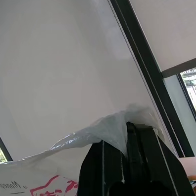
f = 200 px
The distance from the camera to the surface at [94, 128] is 85 millimetres.
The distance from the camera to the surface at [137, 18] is 744 millimetres.
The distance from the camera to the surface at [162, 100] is 775 millimetres.
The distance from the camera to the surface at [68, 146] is 100 millimetres.
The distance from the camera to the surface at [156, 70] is 758 millimetres.
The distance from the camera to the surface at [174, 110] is 779 millimetres.
